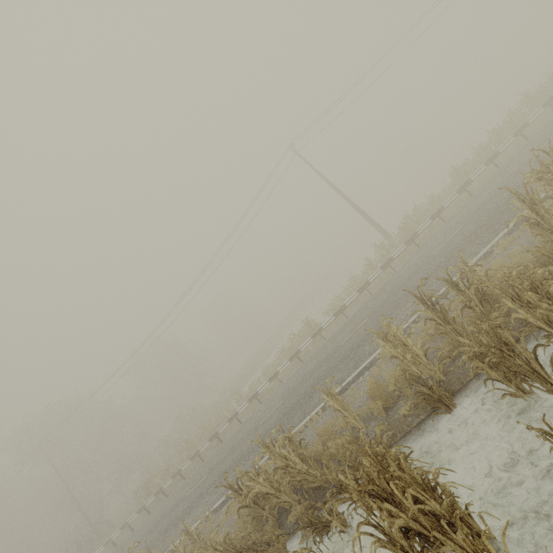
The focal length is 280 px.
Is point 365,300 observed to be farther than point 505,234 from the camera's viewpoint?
Yes

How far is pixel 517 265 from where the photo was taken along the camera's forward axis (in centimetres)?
649

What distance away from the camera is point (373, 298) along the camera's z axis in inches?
601

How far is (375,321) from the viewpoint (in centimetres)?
1179

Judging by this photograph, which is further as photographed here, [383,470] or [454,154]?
[454,154]

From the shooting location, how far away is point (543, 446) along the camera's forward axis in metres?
4.06

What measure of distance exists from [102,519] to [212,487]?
2772 centimetres

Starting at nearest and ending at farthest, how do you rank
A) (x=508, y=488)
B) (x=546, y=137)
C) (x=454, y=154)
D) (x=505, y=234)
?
1. (x=508, y=488)
2. (x=505, y=234)
3. (x=546, y=137)
4. (x=454, y=154)

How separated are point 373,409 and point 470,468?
2.32 m

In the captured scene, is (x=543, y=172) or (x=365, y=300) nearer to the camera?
(x=543, y=172)

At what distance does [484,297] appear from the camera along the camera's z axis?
542 centimetres

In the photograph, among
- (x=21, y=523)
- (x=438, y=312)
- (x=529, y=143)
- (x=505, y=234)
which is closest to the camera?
(x=438, y=312)

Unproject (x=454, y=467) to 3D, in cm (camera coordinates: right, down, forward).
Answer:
(323, 345, 501)

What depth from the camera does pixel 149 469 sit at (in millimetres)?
34156

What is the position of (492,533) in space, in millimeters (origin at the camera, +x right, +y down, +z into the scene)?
(2708, 3216, 3459)

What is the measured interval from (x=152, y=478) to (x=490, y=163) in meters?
32.4

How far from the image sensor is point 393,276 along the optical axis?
15703 millimetres

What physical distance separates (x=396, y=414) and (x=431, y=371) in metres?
1.37
